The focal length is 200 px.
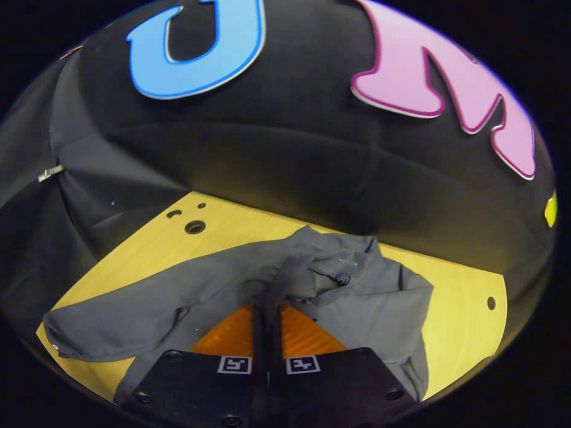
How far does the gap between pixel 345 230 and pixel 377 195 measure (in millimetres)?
157

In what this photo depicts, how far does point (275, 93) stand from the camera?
23.4cm

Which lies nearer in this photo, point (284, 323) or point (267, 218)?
point (284, 323)

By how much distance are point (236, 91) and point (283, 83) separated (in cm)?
8.0

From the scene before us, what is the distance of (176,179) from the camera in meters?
0.533

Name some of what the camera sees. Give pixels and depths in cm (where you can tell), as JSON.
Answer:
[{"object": "bunched sleeve", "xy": [138, 309], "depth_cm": 24.0}, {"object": "wooden table", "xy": [456, 312]}, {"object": "shirt", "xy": [212, 288], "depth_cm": 31.6}]

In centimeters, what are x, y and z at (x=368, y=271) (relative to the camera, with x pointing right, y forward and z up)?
(17.5, 36.4, -13.1)

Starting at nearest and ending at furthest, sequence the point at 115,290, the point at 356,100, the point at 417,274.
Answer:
the point at 356,100, the point at 115,290, the point at 417,274

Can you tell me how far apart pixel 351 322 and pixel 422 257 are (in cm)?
29.9

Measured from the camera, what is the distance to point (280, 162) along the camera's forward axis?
352mm

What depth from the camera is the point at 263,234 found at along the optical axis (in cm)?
46.9

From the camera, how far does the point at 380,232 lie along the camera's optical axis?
1.366 ft

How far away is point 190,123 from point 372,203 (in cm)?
40.3

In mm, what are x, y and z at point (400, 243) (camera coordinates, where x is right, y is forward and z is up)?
(287, 418, -78)

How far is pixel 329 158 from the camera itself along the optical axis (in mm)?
306

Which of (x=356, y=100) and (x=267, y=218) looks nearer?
(x=356, y=100)

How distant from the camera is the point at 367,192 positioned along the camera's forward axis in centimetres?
33.5

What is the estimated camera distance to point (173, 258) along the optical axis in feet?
1.302
